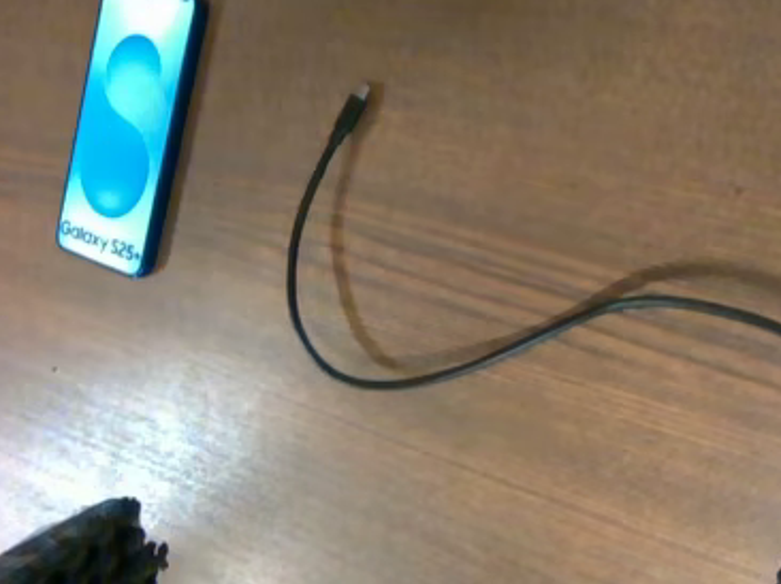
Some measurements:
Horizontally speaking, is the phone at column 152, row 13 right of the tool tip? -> no
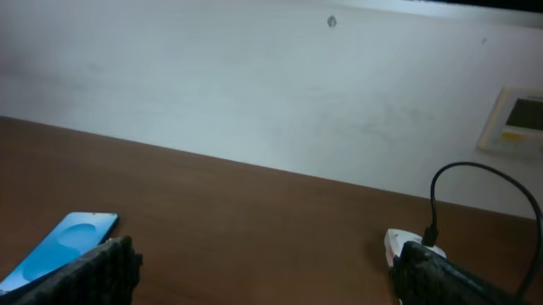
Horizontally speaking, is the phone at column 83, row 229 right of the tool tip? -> no
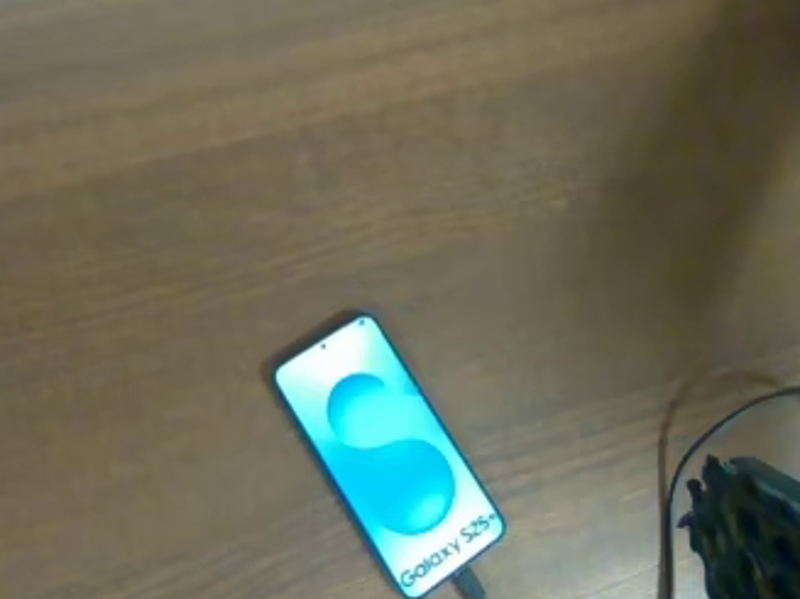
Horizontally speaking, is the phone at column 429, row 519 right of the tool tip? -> yes
